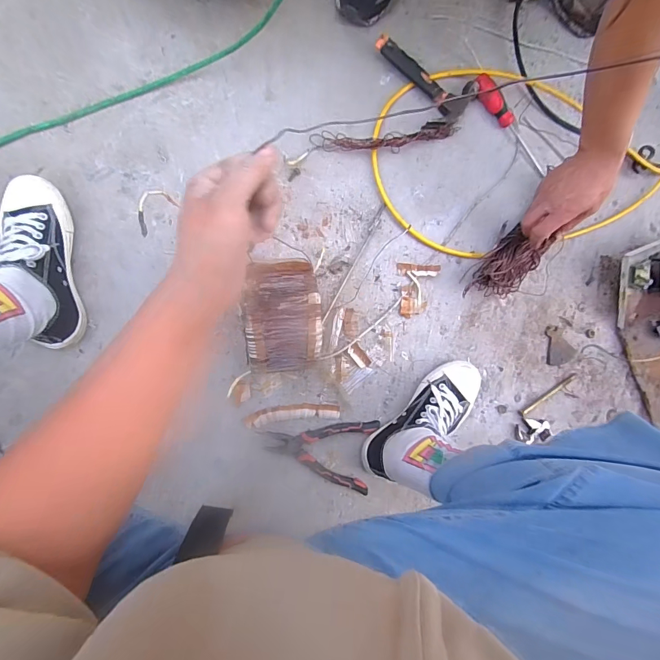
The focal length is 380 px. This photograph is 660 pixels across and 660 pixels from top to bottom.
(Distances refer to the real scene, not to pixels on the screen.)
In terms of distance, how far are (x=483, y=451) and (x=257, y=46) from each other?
0.727 meters

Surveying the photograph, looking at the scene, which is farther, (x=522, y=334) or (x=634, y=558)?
(x=522, y=334)

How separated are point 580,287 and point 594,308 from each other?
5.0cm

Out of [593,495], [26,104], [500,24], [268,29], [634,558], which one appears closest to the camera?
[634,558]

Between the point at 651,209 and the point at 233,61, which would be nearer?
the point at 233,61

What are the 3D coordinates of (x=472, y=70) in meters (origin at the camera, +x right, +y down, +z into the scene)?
(0.261, -0.474, 0.691)

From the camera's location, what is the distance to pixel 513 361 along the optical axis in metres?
0.714

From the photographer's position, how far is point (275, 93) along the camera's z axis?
650 mm

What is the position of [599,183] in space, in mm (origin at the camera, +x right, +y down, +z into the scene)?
(397, -217, 556)

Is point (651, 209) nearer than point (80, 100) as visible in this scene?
No

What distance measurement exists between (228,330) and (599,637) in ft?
1.810

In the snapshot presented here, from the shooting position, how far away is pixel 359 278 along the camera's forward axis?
0.663m

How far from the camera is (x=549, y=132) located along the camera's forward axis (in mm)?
727

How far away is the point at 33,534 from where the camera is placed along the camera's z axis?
0.712 feet

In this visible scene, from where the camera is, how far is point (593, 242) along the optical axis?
74.6 cm

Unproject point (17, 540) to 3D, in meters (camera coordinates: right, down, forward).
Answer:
(-0.175, 0.118, 0.212)

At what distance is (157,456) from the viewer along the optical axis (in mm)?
590

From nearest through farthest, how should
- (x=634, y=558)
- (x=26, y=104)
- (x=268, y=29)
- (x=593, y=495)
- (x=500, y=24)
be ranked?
1. (x=634, y=558)
2. (x=593, y=495)
3. (x=26, y=104)
4. (x=268, y=29)
5. (x=500, y=24)

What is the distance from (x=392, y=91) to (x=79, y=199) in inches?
21.85

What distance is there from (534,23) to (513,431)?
789mm

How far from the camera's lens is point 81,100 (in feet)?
1.953

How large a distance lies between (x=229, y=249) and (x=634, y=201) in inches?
34.25

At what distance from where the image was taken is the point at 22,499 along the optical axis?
8.52 inches
